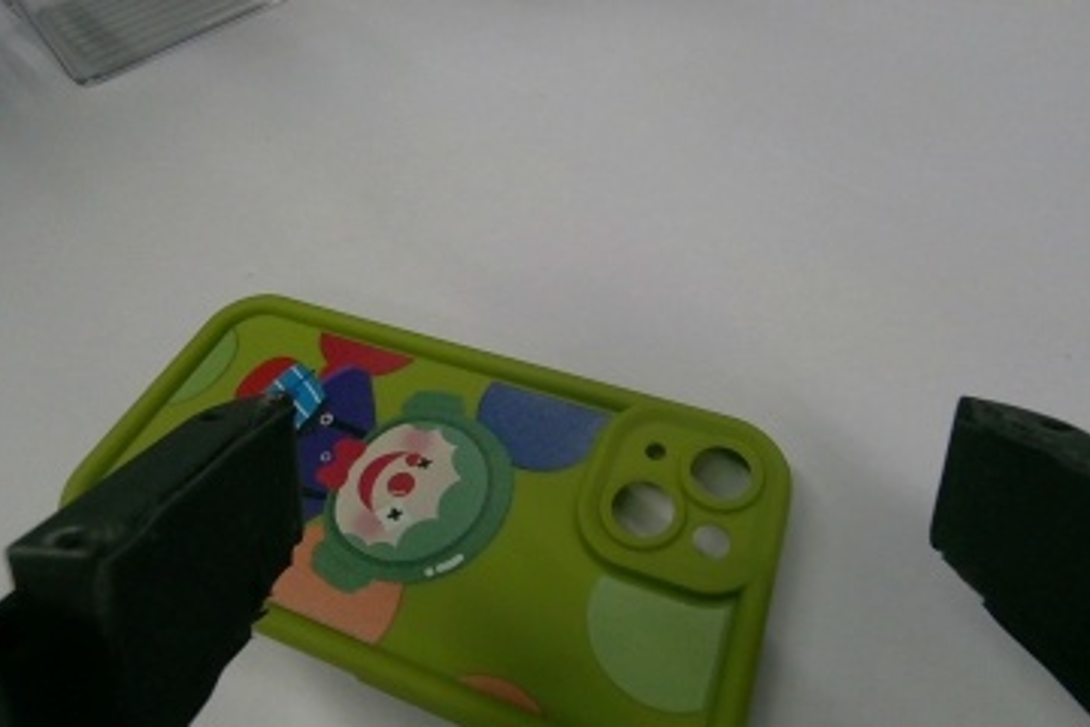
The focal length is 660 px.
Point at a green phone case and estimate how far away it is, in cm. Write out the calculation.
Position in the image: (516, 531)
Edges: (382, 688), (473, 349)
Apparent size = √((473 - 382)² + (688 - 349)²) = 351 px
Actual size ≈ 7.7 cm
Depth = focal length × actual size / apparent size = 660 × 7.7 / 351 = 14.5 cm
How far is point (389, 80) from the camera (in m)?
0.27
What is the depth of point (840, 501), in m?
0.14
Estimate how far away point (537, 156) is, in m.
0.23
